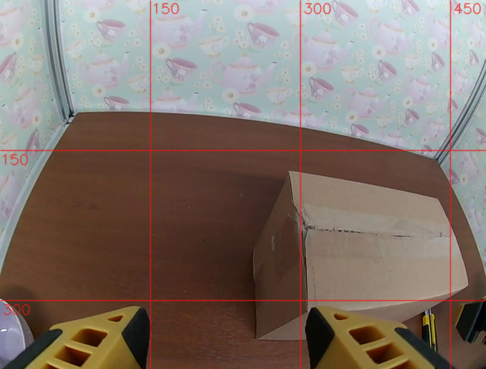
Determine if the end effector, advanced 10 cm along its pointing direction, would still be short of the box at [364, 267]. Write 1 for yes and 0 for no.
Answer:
0
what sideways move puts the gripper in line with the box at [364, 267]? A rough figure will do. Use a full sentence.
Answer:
Centering the tool tip on the box at [364, 267] calls for a sideways translation of 11 cm to the right.
